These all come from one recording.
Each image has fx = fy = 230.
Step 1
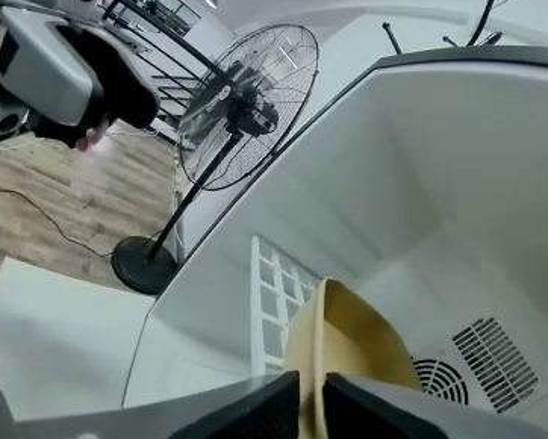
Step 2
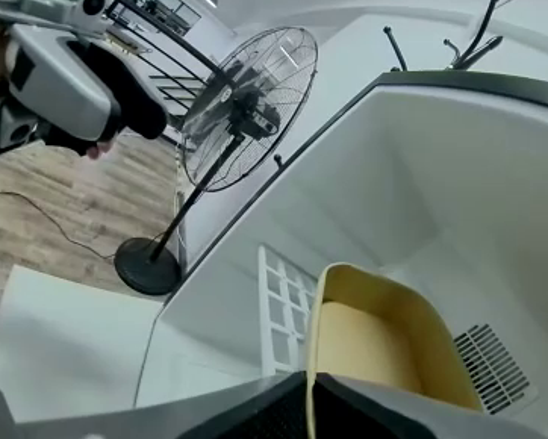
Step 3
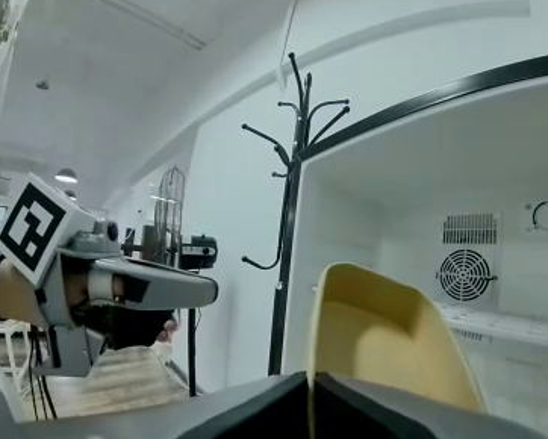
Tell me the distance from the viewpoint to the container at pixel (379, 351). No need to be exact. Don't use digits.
One hundred thirty-three millimetres.
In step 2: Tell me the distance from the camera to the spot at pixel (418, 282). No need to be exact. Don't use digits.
Two hundred forty-two millimetres.
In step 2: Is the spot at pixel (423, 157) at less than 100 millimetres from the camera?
No.
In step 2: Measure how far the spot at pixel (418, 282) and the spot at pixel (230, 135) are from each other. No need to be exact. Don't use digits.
One thousand seven millimetres.
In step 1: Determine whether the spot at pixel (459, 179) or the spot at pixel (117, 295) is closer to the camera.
The spot at pixel (459, 179).
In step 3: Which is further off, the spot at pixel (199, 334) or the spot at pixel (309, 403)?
The spot at pixel (199, 334).
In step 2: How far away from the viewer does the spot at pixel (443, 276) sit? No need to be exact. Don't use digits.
Two hundred twenty-one millimetres.
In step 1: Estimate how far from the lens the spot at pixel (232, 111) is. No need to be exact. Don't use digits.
Nine hundred seventy-five millimetres.
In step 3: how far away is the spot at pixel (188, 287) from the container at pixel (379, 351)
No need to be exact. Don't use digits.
One hundred fifty-four millimetres.
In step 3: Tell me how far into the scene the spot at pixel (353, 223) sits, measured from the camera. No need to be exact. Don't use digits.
Three hundred ninety-nine millimetres.
